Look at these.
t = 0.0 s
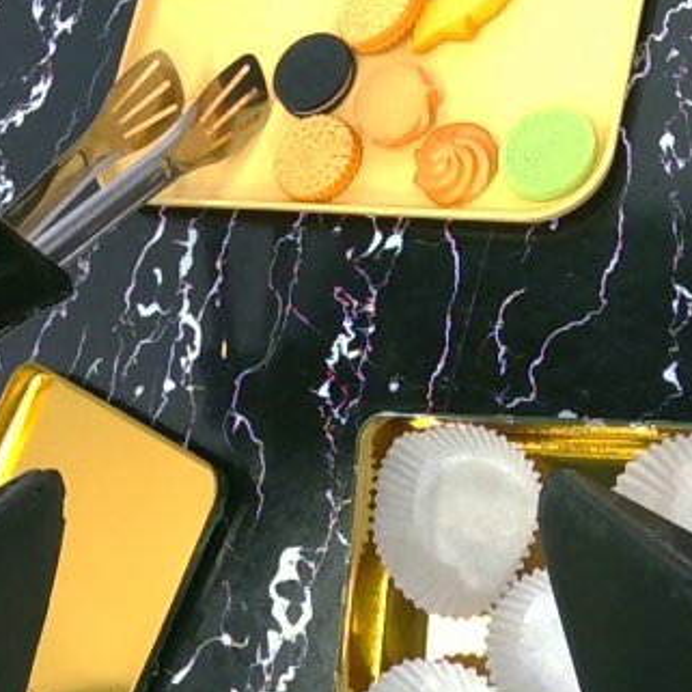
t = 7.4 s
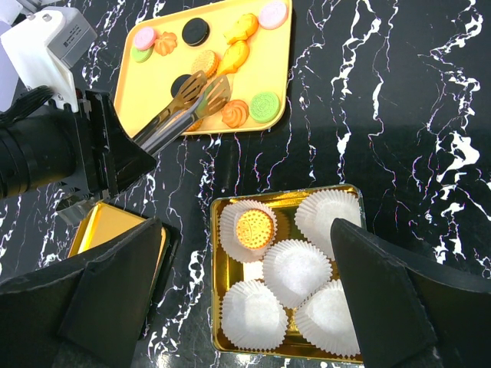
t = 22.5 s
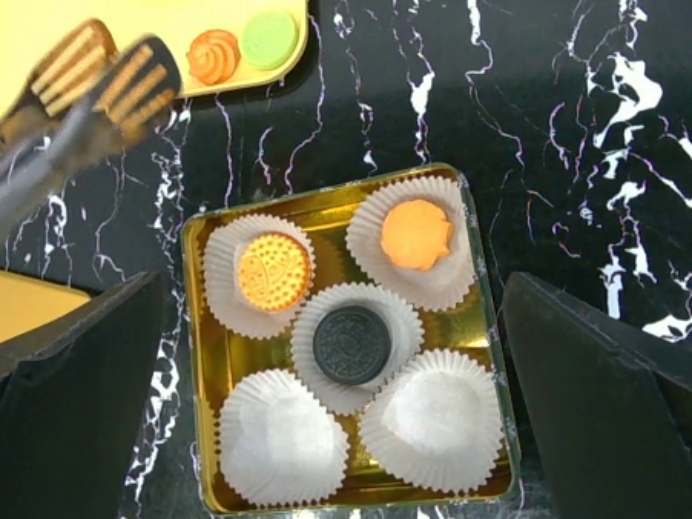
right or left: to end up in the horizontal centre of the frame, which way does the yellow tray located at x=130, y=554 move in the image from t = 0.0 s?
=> Right
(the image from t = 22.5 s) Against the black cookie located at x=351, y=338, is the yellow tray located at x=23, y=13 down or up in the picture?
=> Up
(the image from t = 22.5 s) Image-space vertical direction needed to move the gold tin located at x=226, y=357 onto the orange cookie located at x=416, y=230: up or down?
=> Up
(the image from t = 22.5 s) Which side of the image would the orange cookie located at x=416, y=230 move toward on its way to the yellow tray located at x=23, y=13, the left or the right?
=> Left
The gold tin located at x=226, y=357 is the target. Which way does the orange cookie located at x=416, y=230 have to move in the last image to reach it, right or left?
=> Left
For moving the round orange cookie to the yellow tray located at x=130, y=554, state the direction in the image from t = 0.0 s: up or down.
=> Down
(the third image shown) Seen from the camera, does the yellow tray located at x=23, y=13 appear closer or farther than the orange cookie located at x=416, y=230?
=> Farther
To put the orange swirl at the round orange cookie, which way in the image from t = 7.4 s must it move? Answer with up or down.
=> Down
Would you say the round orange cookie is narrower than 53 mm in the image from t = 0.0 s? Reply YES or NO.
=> YES
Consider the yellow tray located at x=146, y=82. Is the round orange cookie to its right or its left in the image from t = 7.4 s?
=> Right
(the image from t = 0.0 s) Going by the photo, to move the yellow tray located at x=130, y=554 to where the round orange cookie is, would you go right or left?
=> Right
